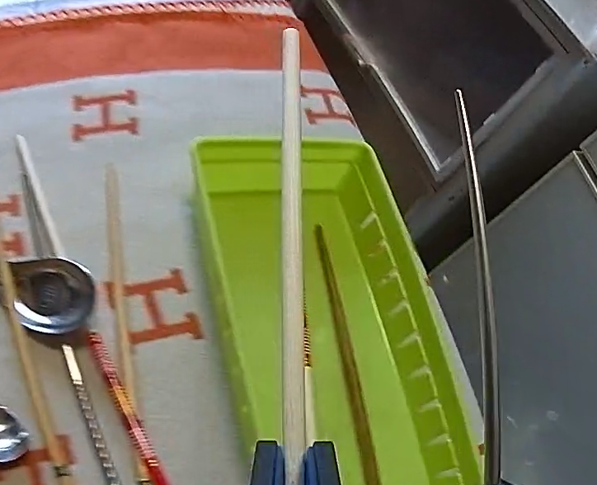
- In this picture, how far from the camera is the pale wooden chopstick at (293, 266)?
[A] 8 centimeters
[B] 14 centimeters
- B
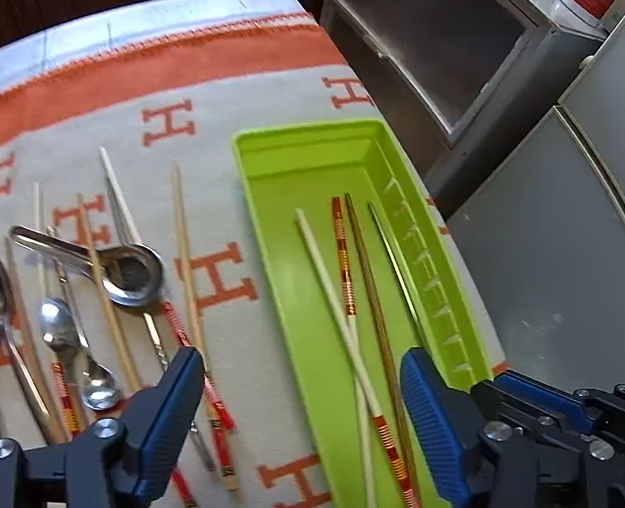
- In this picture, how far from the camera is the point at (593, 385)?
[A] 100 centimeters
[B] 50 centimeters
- B
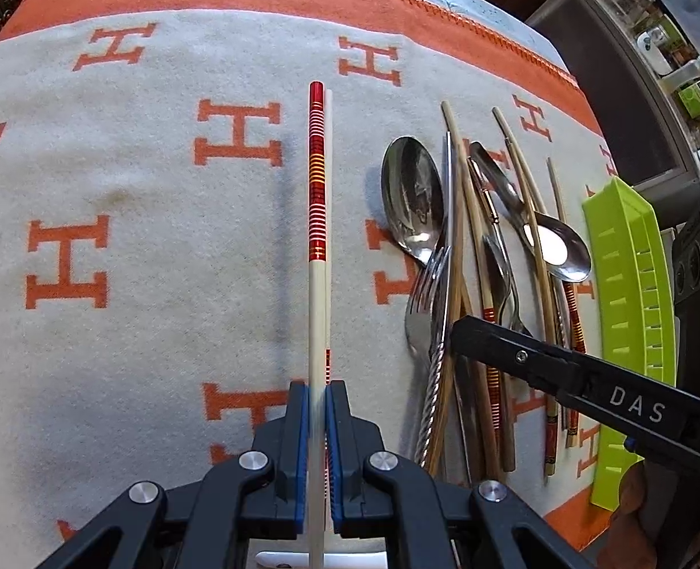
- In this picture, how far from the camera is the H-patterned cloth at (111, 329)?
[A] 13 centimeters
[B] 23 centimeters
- A
